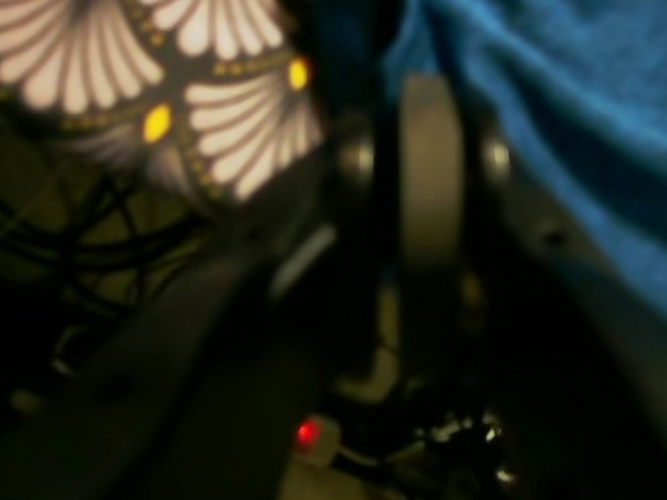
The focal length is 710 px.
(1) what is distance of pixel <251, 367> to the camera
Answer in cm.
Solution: 7.8 cm from the camera.
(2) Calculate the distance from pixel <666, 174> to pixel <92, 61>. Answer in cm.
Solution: approx 10.1 cm
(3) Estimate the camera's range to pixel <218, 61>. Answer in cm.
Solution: Around 12.5 cm.
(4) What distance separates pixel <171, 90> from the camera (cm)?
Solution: Maybe 12.4 cm.
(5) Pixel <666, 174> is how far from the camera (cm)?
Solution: Its depth is about 11.6 cm.
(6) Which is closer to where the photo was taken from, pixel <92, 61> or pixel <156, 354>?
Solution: Pixel <156, 354> is nearer the lens.
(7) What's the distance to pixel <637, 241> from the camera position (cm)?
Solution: Somewhere near 12.2 cm.
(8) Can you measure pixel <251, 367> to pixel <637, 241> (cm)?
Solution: About 7.8 cm, straight-line.
